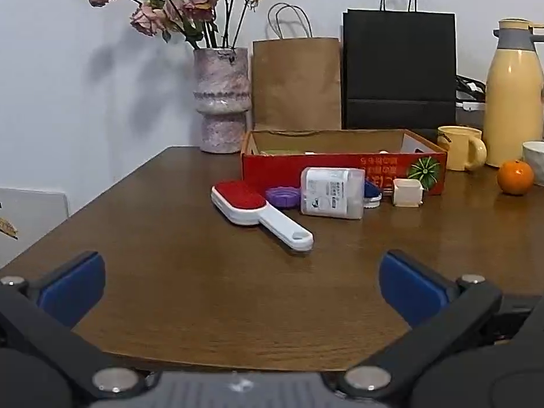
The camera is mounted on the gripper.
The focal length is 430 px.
Does the white bottle near (331, 191) span more than 17 centimetres in width? (Y/N)

N.

where is the red cardboard box near (273, 157) relative to the white bottle near (331, 191) in camera left/right, up/down, forward/back terms?

7.1 centimetres to the left, 4.3 centimetres up, 8.7 centimetres forward.

